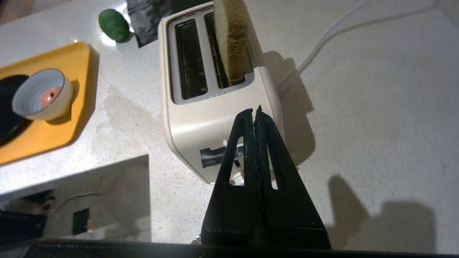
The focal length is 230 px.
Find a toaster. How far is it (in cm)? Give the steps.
Position in the image: (203, 103)
Opposite edges: (161, 109), (268, 71)
Size in the image = √((268 - 161)² + (109 - 71)²) = 114 px
True size ≈ 12.3 cm
Depth = focal length × true size / size in the image = 230 × 12.3 / 114 = 24.8 cm
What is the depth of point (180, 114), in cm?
24.5
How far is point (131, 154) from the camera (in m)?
0.439
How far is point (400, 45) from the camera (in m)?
0.417
